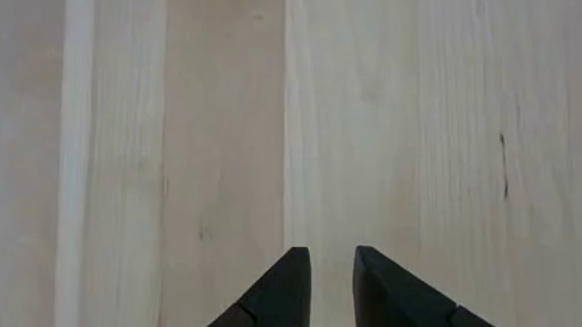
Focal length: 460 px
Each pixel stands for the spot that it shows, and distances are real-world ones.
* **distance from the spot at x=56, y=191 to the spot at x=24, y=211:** 0.018 m
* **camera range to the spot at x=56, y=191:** 0.193 m
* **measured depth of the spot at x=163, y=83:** 0.186 m
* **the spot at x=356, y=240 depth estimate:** 0.164 m
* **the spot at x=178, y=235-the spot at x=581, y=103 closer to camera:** the spot at x=581, y=103
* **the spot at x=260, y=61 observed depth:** 0.180 m
